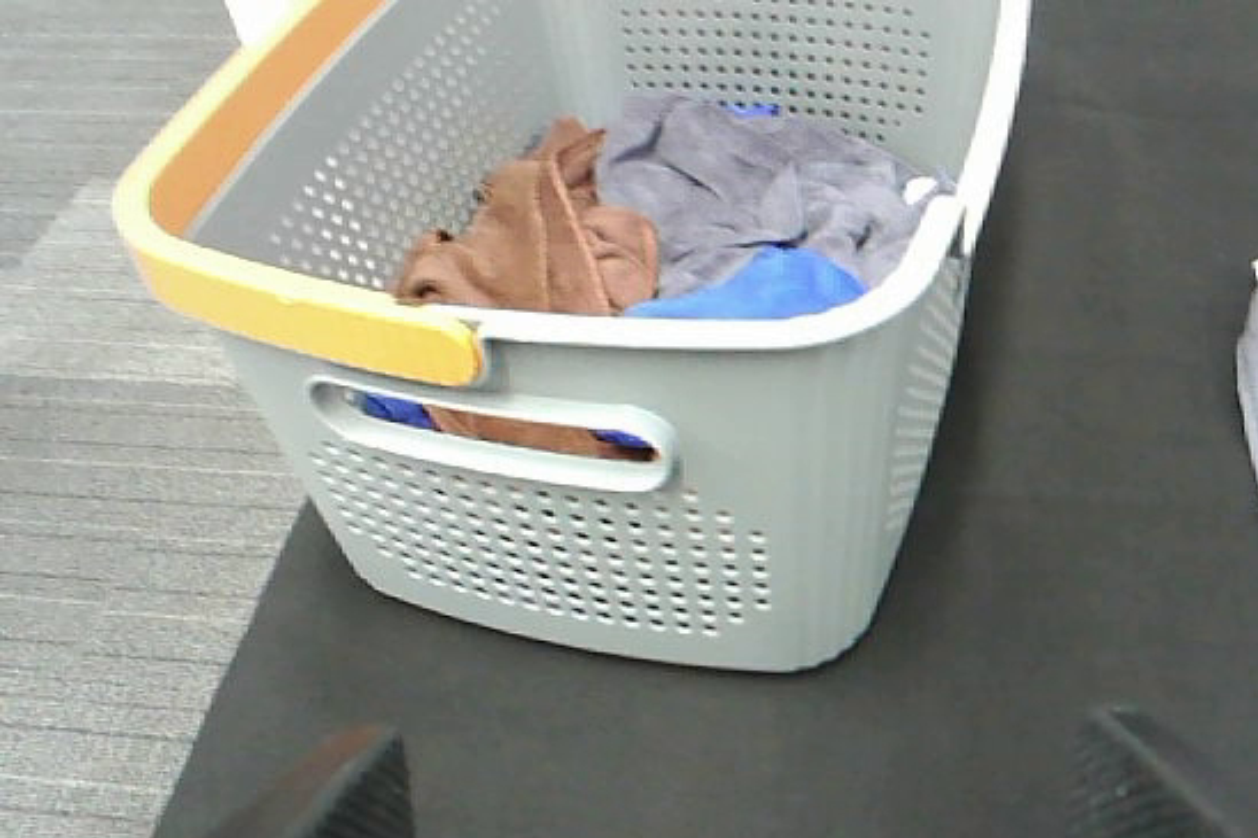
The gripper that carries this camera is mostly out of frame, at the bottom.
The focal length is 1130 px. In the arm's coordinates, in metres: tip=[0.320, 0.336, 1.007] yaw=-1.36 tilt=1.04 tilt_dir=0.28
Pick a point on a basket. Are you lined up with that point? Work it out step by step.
Basket: at (692, 508)
Going straight down, the gripper lands: below the image
Error right in the image ≈ -0.027 m
Error up in the image ≈ 0.171 m
Image right, in the arm's axes = (cos(yaw), sin(yaw)) = (cos(-1.36), sin(-1.36)) = (0.209, -0.978)
Image up, in the arm's axes = (-sin(yaw), cos(yaw)) = (0.978, 0.209)
Move = error right * image right + error up * image up = -0.027 * (0.209, -0.978) + 0.171 * (0.978, 0.209) = (0.162, 0.062) m
Goal = tip + move = (0.320, 0.336) + (0.162, 0.062) = (0.482, 0.398) m
Length of the move = sqrt(0.162^2 + 0.062^2) = 0.173 m
Lined up (within 0.02 m)? 0.173 >= 0.02, so no
